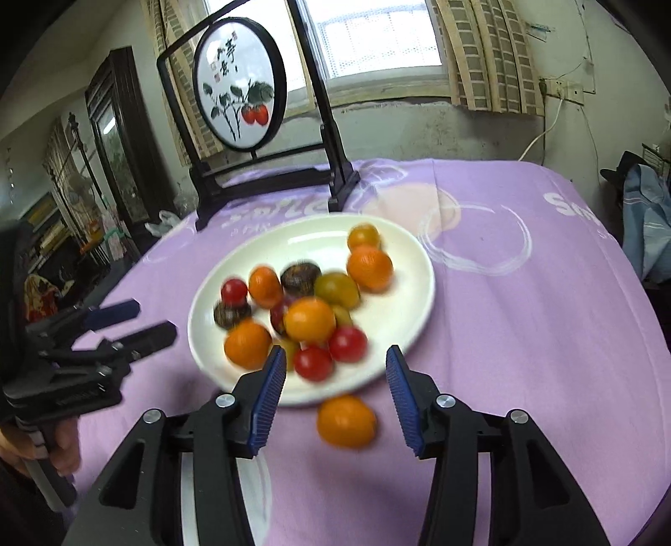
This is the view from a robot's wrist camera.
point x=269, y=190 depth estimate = 499 millimetres
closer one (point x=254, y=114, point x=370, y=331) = point x=370, y=331
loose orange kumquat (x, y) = x=346, y=421
